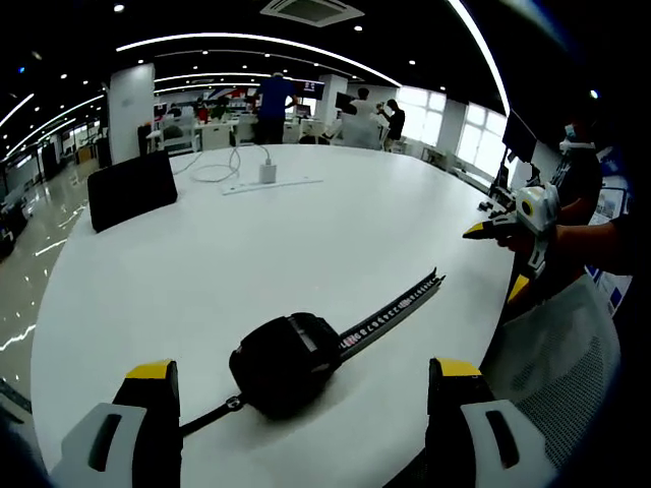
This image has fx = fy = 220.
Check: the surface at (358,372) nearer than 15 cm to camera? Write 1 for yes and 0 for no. 0
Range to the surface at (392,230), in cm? Approximately 44.3 cm.
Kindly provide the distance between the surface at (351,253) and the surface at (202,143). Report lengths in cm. I'd say 324.0 cm.
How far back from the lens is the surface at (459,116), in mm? Depth: 3616 mm.
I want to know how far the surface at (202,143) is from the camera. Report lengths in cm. 256.6 cm or so.
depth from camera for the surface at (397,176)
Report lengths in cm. The camera is 86.9 cm from the surface at (397,176).
